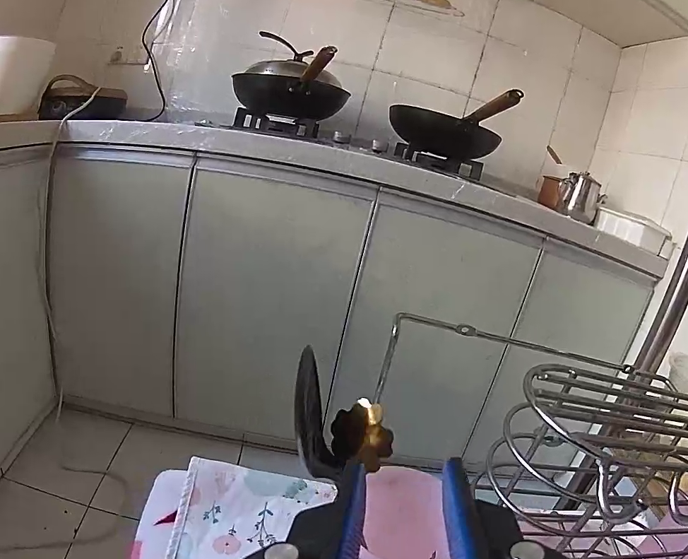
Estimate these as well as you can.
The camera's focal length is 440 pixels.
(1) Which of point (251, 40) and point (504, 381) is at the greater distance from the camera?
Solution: point (251, 40)
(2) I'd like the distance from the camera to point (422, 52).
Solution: 51.7 inches
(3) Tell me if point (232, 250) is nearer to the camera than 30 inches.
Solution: no
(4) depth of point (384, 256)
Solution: 36.7 inches
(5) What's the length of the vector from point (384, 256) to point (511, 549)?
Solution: 34.3 inches
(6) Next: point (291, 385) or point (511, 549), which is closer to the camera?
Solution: point (511, 549)
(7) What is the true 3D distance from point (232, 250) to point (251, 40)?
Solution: 33.0 inches
